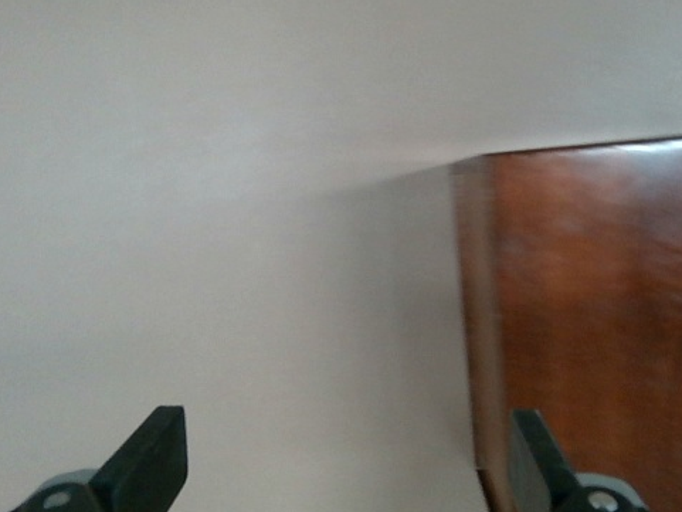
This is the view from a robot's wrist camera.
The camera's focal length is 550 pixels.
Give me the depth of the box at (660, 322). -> about 370 mm
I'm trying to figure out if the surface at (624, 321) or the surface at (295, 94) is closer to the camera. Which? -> the surface at (624, 321)
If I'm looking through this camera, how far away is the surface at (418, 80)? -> about 566 mm
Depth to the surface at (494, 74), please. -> about 559 mm
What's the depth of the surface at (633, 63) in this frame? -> about 545 mm
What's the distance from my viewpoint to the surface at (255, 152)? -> about 592 mm
